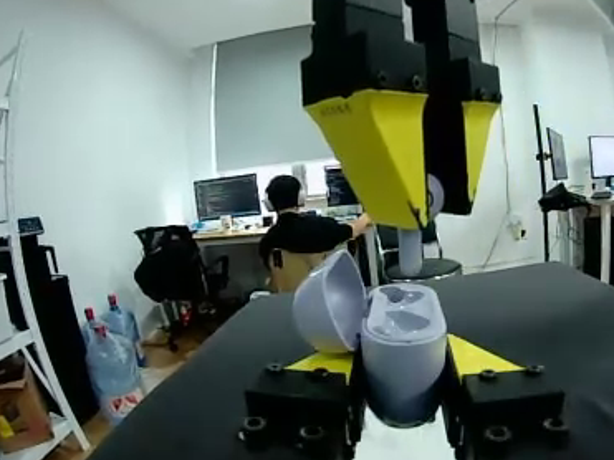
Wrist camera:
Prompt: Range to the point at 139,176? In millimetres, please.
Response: around 2540 mm

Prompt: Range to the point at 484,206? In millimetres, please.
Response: around 2696 mm

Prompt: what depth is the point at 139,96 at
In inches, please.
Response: around 97.8 in

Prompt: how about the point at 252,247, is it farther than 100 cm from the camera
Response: yes

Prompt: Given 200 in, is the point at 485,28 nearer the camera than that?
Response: yes

